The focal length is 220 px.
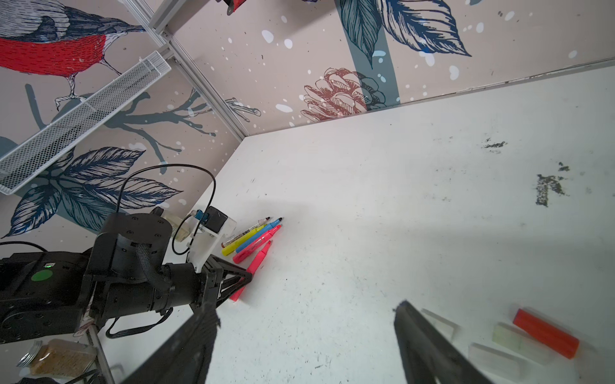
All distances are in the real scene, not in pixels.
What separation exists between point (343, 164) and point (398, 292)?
0.266m

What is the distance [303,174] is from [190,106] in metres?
0.539

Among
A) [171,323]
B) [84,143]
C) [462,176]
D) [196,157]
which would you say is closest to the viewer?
[462,176]

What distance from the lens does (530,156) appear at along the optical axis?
29.6 centimetres

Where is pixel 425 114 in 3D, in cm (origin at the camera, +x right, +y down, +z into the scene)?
(24.5, -14.4, 44.7)

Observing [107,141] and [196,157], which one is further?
[196,157]

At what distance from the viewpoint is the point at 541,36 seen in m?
0.357

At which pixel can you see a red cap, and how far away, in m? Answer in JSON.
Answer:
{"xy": [545, 333], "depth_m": 0.190}

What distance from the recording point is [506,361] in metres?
0.199

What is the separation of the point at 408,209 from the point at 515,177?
0.451ft

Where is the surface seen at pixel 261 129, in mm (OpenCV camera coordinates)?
(-181, -222, 861)

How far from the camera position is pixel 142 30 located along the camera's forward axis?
664mm

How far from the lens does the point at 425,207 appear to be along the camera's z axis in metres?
0.327

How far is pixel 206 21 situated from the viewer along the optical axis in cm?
61.3

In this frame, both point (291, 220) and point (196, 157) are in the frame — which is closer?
point (291, 220)

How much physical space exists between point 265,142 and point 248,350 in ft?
1.880

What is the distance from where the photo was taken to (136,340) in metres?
0.466

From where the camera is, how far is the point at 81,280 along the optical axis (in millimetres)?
257
